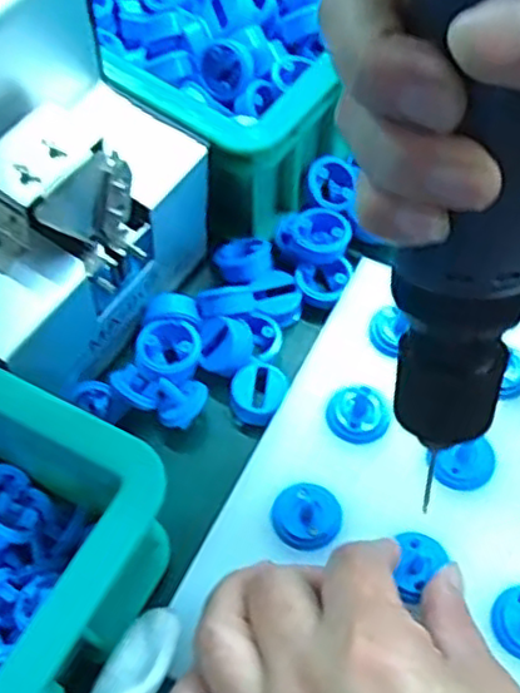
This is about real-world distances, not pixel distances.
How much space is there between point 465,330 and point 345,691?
101 millimetres

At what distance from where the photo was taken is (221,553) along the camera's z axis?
29.3 cm

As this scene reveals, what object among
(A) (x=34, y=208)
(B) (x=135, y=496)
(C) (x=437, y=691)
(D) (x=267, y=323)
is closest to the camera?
(C) (x=437, y=691)

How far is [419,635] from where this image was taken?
0.214 meters

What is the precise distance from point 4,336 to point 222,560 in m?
0.115

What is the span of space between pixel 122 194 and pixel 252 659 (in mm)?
174

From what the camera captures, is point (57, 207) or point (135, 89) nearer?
point (57, 207)

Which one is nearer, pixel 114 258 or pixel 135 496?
pixel 135 496

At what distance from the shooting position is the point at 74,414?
0.257 metres

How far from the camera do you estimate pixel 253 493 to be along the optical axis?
30.9 centimetres

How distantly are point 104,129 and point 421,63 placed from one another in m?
0.194

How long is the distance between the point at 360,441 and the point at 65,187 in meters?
0.148

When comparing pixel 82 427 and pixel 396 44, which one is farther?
pixel 82 427

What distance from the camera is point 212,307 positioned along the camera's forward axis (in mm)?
351

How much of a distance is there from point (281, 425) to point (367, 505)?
4.9cm

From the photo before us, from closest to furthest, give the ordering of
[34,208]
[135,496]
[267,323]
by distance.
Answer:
[135,496]
[34,208]
[267,323]

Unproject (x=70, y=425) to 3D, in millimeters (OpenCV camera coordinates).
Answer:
(-62, 26, 255)

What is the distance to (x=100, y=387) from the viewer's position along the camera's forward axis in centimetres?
33.1

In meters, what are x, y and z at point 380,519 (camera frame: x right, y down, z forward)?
(0.046, 0.067, 0.298)

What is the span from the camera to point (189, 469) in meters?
0.336

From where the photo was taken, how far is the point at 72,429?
0.834 ft

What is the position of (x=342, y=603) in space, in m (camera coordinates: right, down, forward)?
(0.024, 0.075, 0.225)

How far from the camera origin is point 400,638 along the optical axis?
0.691 feet
